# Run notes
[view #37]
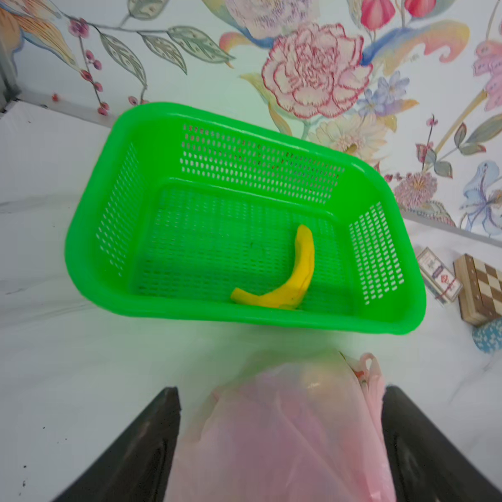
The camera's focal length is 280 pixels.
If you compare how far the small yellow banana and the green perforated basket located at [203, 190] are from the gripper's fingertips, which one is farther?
The green perforated basket
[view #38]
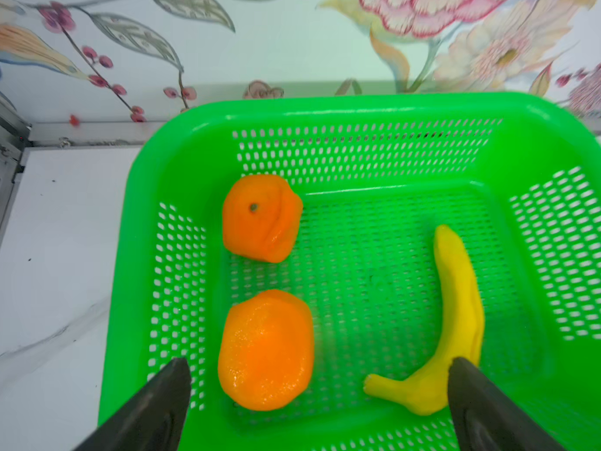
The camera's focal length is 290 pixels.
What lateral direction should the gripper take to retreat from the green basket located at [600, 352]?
Left
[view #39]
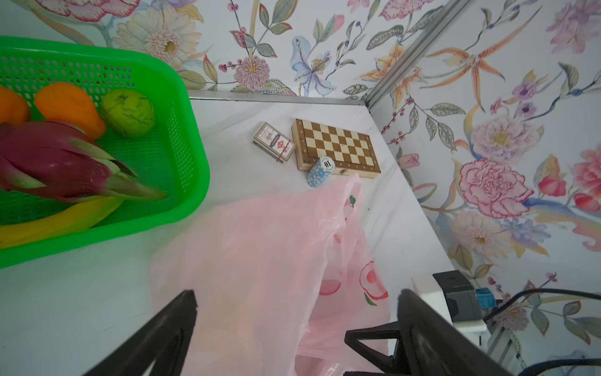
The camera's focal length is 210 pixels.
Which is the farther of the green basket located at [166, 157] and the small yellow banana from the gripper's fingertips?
The green basket
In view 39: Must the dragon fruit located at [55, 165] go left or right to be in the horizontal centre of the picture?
Right
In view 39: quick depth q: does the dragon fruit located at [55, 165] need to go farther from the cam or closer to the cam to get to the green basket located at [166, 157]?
Farther
